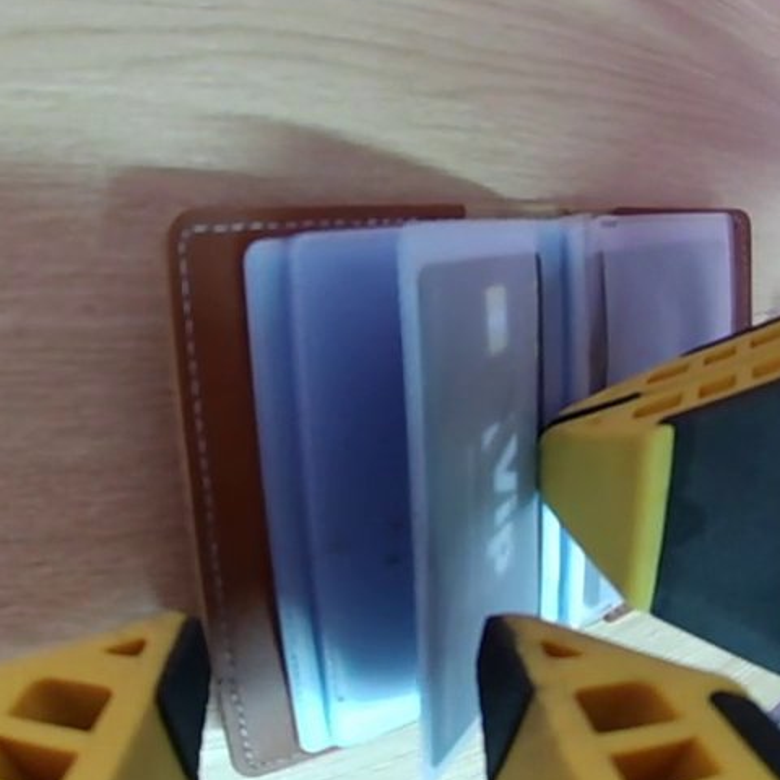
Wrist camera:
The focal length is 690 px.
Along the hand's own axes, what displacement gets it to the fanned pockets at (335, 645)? Left 1 millimetre; down 21 millimetres; forward 14 millimetres
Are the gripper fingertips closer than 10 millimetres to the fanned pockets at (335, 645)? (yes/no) No
